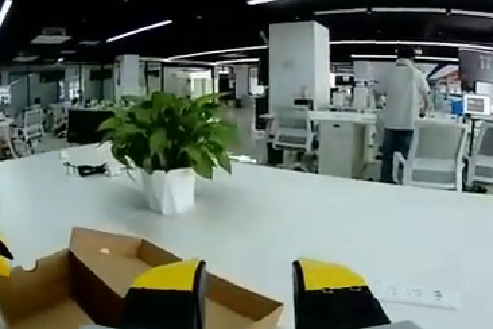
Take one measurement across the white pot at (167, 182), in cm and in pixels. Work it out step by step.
Real size ~ 13.6 cm
Edges: (144, 193), (194, 191)
Size in the image = sqrt((194 - 144)**2 + (193 - 191)**2) = 50 px
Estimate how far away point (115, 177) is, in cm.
101.4
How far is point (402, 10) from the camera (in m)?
4.158
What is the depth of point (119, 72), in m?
5.383
